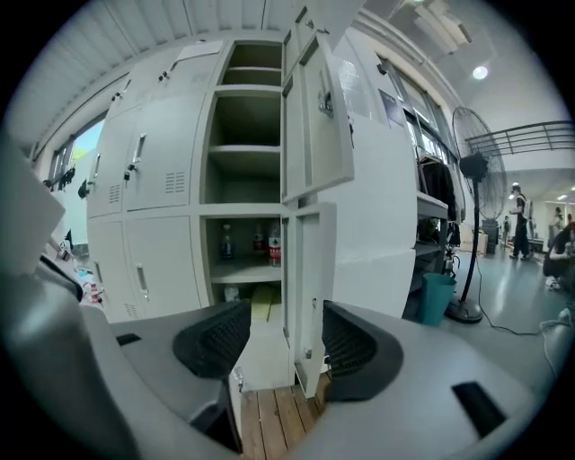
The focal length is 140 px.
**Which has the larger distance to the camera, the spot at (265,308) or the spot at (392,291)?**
the spot at (265,308)

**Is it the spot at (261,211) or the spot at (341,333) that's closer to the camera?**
the spot at (341,333)

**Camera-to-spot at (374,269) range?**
40.5 centimeters

